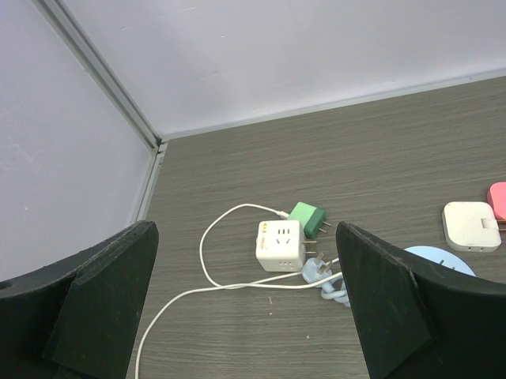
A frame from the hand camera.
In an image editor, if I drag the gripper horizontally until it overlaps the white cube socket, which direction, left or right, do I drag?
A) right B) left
A

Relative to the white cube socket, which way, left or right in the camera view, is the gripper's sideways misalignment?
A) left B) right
A

